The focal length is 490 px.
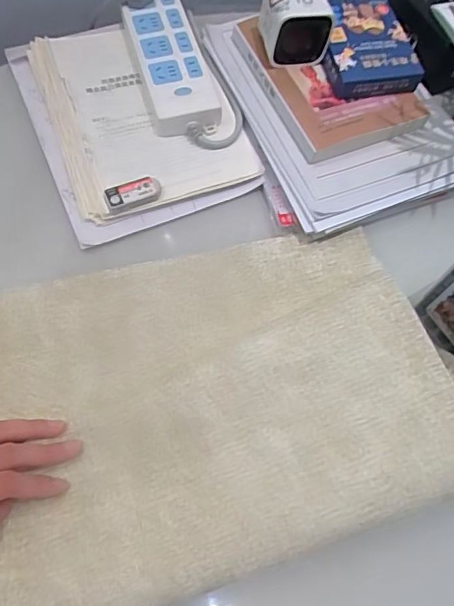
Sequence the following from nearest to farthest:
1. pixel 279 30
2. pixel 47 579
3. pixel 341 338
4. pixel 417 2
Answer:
pixel 47 579 → pixel 341 338 → pixel 279 30 → pixel 417 2

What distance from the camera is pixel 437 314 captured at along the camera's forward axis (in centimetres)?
46.2

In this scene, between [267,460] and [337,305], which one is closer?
[267,460]

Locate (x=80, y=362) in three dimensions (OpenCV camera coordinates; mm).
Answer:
(-136, 55, 451)

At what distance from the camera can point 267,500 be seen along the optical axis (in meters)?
0.374

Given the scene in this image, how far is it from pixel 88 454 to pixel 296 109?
0.404 meters

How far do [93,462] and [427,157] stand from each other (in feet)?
1.502

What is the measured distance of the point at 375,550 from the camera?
1.510ft

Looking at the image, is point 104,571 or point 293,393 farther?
point 293,393

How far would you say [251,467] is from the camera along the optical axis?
391 mm

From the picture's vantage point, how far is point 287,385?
41.4cm

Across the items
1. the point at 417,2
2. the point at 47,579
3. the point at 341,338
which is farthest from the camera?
the point at 417,2

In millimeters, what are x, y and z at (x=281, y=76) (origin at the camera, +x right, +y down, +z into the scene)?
(61, -254, 543)

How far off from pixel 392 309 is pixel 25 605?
359mm

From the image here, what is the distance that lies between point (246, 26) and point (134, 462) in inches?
19.28

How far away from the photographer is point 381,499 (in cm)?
37.6

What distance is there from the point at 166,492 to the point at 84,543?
0.225 feet

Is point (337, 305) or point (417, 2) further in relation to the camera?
point (417, 2)

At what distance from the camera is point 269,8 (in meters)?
0.508

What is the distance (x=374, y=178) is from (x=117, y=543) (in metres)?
0.419

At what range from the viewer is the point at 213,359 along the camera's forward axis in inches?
16.73

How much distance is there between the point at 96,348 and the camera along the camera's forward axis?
0.458m

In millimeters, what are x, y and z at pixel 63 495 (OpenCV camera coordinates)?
(-130, 153, 391)
